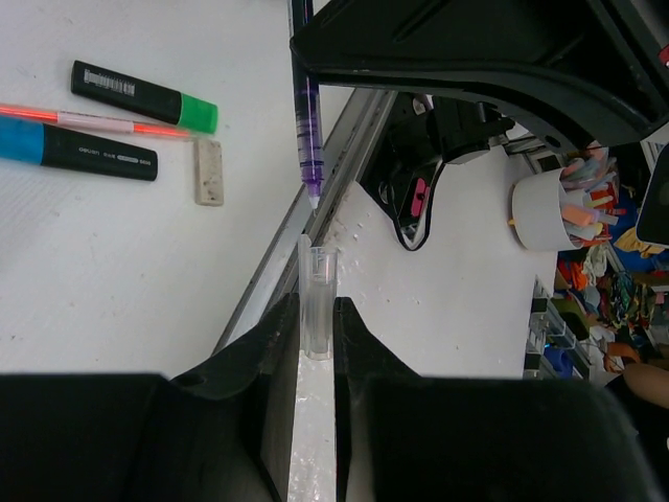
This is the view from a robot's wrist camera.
**Quick one: point x=244, y=17 nearer the lens than point x=407, y=421?**
no

**How far is point x=407, y=421 away from point x=244, y=17 (millimeters)?**
443 millimetres

**is point x=229, y=52 behind point x=644, y=343 depth-wise**
no

**What depth does the camera see point x=349, y=146 at (millimeters)?**
475 millimetres

**Point x=164, y=225 is how far from the camera (millimeters)?**
314 millimetres

**How far into the scene is point x=406, y=481, counting from the camera (millimeters)?**
29 millimetres

